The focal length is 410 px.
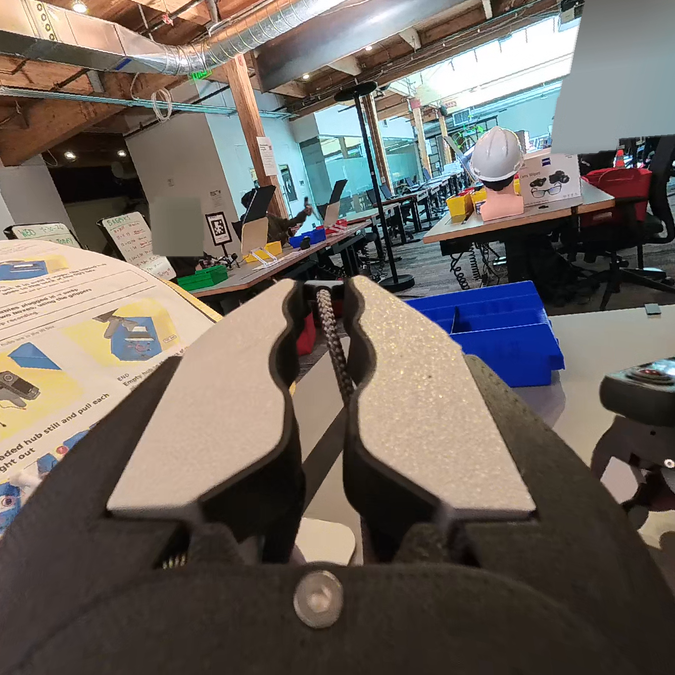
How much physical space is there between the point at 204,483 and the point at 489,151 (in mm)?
1934

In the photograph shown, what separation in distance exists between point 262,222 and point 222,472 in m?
3.00

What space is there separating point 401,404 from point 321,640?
1.68 inches

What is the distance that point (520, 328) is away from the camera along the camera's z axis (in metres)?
0.57

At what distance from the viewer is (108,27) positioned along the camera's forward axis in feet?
10.39

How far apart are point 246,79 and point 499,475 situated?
5.28 meters

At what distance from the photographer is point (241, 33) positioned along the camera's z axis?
3.71 meters

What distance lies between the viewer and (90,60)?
10.348 ft

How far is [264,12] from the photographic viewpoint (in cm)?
356.7

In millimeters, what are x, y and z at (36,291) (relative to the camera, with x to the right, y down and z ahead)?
(-286, -44, 374)

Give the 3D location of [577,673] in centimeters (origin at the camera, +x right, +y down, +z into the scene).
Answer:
(2.5, 3.5, 4.6)

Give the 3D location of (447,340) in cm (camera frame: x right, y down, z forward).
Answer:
(2.6, 0.1, 9.9)

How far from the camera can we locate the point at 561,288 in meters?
2.80

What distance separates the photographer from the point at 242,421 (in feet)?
0.25

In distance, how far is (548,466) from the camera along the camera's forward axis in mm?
71

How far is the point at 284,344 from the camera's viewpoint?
0.10m
